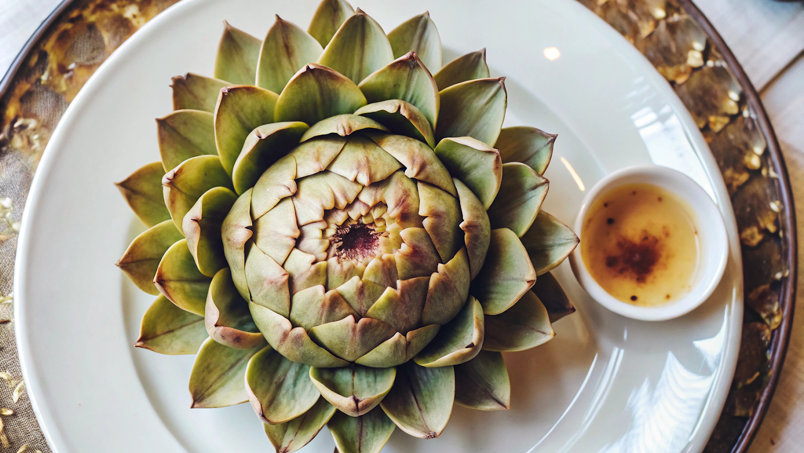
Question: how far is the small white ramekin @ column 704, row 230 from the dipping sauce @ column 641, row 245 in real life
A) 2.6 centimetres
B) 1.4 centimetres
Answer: A) 2.6 centimetres

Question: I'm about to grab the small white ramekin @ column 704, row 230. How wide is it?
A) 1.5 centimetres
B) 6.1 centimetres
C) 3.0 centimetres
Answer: B) 6.1 centimetres

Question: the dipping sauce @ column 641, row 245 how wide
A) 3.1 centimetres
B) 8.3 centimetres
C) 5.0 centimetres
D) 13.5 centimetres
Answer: C) 5.0 centimetres

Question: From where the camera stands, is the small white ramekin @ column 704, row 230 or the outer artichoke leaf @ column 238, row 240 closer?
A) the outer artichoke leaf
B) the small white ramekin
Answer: A) the outer artichoke leaf

